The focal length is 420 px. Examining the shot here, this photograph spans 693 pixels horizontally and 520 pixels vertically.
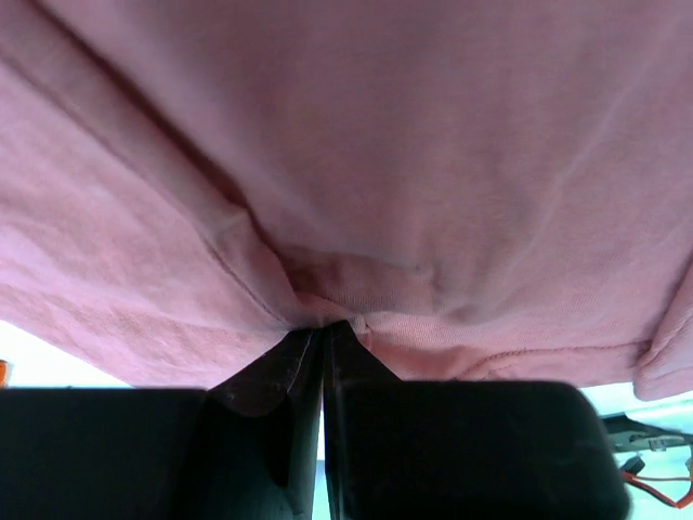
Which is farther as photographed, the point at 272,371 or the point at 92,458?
the point at 272,371

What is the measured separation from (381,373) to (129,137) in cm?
7.0

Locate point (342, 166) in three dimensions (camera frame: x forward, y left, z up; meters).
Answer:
(0.090, 0.000, 0.021)

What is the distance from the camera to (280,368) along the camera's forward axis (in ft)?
0.29

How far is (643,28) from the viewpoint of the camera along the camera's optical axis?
64mm

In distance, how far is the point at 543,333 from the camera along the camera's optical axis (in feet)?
0.47

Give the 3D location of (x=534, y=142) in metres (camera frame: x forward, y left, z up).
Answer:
(0.082, -0.038, 0.024)

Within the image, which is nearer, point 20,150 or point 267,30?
point 267,30

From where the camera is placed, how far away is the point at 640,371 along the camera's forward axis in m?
0.16

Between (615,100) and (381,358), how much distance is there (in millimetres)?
110

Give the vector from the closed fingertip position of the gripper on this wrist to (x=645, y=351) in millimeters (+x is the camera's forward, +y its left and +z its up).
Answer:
(4, -117, -14)

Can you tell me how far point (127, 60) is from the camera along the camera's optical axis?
72mm

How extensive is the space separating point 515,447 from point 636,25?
0.07 m

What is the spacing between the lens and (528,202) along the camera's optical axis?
0.309 ft

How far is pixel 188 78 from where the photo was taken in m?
0.07

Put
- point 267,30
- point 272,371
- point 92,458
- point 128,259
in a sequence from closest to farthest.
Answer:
point 92,458, point 267,30, point 272,371, point 128,259

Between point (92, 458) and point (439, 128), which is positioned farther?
point (439, 128)

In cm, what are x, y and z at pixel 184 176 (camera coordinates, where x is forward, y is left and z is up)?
(9.2, 3.4, 2.0)

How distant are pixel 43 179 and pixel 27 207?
0.47 inches

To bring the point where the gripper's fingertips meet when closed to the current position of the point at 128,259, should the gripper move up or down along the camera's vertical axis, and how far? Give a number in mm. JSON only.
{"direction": "up", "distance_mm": 19}

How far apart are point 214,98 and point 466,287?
3.22 inches

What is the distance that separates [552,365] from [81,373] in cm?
22.1

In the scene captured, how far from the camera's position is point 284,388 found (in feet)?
0.26

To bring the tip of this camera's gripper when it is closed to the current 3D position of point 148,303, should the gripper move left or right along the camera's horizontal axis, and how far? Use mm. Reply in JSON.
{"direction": "left", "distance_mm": 56}

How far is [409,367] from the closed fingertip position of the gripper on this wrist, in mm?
39

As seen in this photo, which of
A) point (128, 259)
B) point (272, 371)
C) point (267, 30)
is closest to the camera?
point (267, 30)

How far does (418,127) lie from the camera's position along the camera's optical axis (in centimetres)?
8.1
